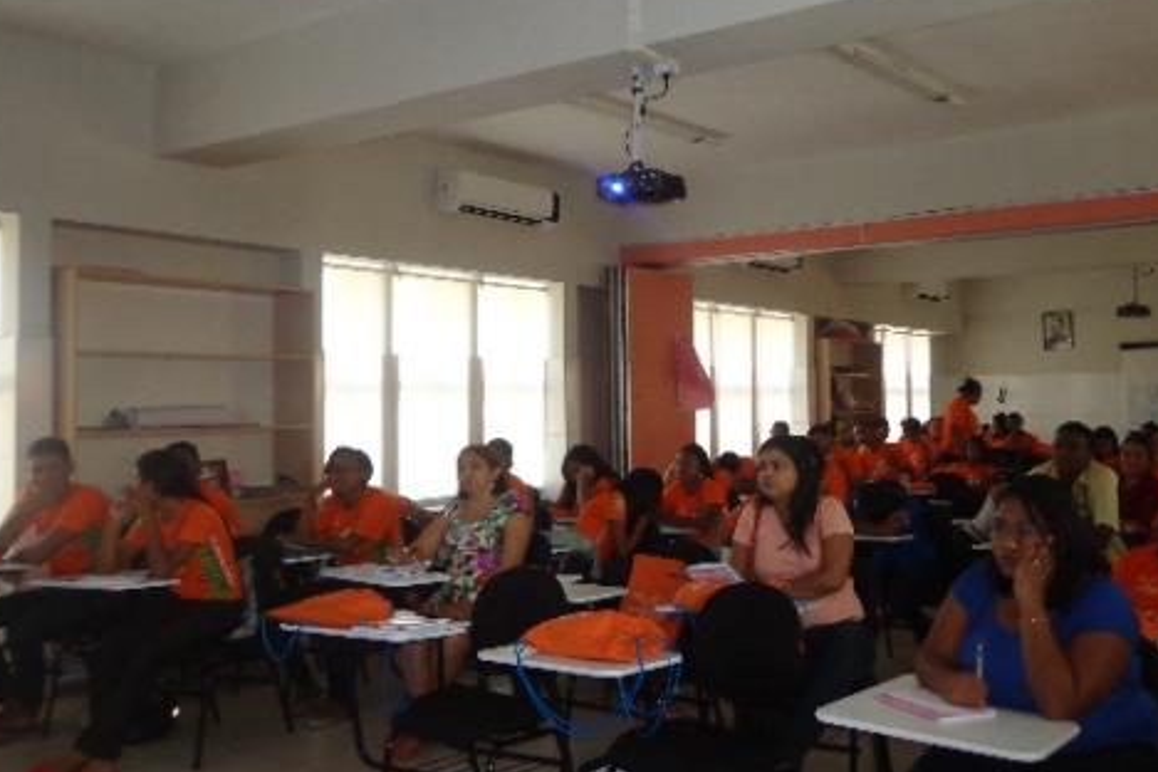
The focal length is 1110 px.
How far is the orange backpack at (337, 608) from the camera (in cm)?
349.2
